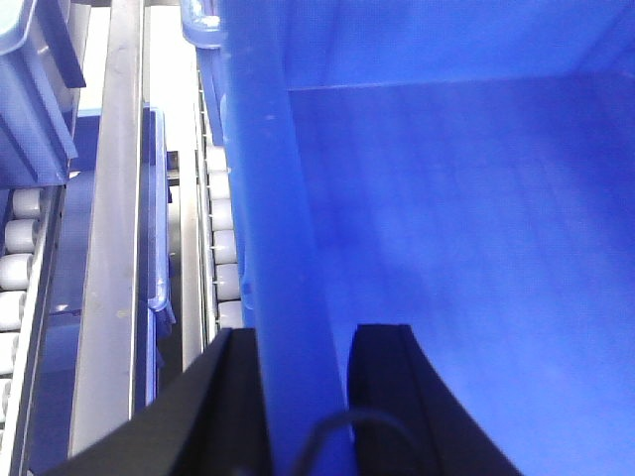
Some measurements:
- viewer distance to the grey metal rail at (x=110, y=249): 392mm
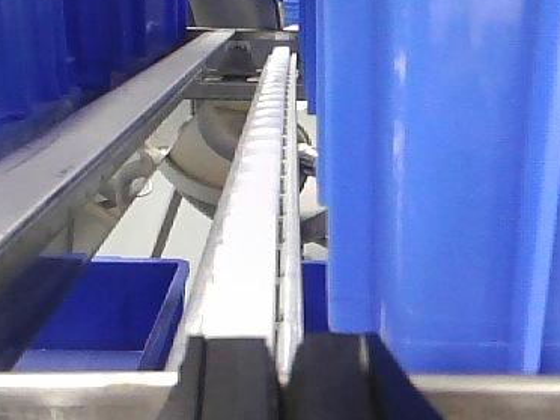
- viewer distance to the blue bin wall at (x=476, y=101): 169mm
